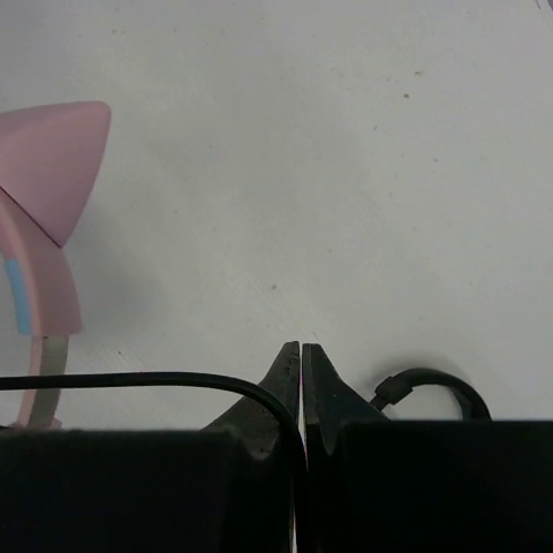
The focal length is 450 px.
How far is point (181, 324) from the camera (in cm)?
40.1
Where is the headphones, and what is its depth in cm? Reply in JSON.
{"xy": [24, 166], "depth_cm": 13.5}
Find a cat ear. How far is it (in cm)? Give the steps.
Position in the image: (42, 152)
Opposite edges: (3, 188), (91, 101)
Apparent span = √((91 - 3)² + (188 - 101)²) = 124 px
True span ≈ 4.0 cm
Distance from the camera = focal length × true span / apparent span = 450 × 4.0 / 124 = 14.5 cm
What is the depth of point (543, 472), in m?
0.032
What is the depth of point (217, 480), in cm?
3.3
